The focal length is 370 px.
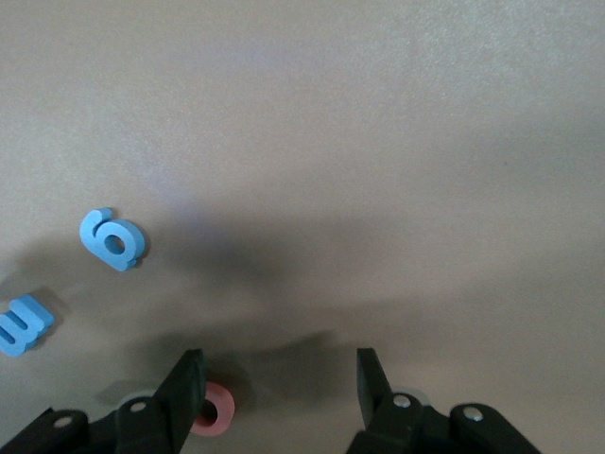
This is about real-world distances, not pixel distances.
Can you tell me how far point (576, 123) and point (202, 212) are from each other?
180 millimetres

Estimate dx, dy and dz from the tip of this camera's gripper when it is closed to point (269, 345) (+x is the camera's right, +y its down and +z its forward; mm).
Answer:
(-8, 5, 38)

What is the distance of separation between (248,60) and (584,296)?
0.650 ft

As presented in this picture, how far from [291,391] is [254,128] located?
145 mm

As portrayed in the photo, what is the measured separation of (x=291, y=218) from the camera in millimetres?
186

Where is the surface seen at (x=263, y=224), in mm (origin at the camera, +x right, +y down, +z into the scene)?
(-21, -2, 188)

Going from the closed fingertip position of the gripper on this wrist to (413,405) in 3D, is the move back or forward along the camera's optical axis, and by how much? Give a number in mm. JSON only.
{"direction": "back", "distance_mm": 55}

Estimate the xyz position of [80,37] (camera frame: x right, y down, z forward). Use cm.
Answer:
(-11.1, -9.5, 17.9)

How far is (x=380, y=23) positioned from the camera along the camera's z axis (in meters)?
0.162

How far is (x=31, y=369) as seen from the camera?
8.91 inches

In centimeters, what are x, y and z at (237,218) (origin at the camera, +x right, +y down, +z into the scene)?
(-3.5, -0.5, 18.9)

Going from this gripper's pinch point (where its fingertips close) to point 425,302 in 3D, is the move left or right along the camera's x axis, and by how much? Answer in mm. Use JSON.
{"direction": "right", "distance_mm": 73}

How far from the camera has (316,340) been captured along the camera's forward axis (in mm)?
198

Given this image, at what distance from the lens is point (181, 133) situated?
18.4 cm

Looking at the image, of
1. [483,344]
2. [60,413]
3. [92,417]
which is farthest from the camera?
[92,417]

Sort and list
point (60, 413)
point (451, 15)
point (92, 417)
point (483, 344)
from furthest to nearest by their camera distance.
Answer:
1. point (92, 417)
2. point (483, 344)
3. point (451, 15)
4. point (60, 413)

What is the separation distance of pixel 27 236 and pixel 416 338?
8.80 inches

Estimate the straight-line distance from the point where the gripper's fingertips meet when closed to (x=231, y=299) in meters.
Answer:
0.051

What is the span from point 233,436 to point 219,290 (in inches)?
3.65

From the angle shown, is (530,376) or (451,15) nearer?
(451,15)

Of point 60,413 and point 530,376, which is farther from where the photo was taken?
point 530,376

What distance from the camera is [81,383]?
22.4 cm

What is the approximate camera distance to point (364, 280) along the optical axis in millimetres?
188

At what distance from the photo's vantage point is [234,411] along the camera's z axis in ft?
0.703

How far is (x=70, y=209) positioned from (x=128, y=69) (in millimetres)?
83

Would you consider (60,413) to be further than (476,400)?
No

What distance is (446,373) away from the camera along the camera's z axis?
193 millimetres
